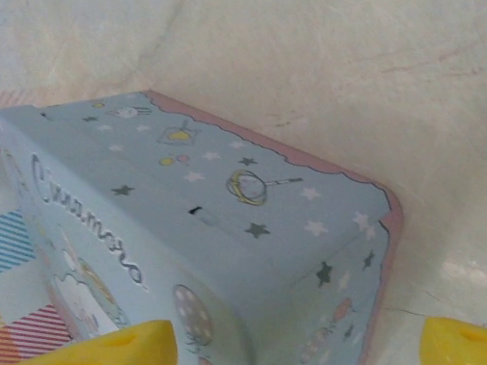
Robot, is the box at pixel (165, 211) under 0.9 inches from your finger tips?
no

